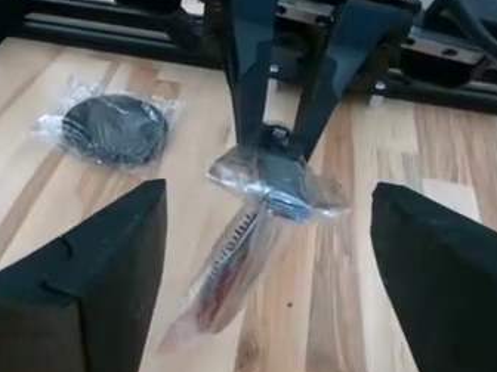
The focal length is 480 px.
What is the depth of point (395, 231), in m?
0.09
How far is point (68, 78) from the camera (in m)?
0.49
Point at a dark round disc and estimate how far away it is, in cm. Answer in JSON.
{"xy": [113, 126], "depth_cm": 42.9}
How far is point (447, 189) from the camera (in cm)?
40.8
